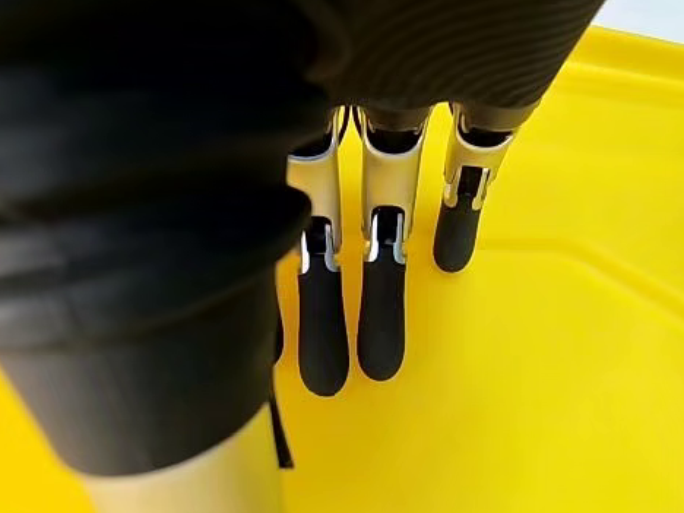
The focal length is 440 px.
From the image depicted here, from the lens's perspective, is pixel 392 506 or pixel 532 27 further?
pixel 392 506

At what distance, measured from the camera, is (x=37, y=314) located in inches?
1.89

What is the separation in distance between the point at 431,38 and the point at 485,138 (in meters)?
0.06

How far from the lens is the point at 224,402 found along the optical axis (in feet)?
0.20

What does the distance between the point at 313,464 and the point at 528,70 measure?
0.14m

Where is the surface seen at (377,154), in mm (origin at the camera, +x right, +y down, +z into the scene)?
(10, -30, 129)

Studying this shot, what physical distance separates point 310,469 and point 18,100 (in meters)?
0.14

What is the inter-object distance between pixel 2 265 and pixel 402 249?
120 millimetres

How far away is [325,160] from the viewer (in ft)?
0.43

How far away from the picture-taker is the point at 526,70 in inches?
3.14

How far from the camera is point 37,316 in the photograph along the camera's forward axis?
0.157 ft

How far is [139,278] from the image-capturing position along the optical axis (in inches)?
1.91

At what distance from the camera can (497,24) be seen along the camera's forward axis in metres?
0.07

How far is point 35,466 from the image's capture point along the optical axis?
143 mm

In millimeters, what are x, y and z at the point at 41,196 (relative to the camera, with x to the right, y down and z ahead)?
(-29, -6, 44)

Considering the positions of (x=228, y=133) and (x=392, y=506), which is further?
(x=392, y=506)
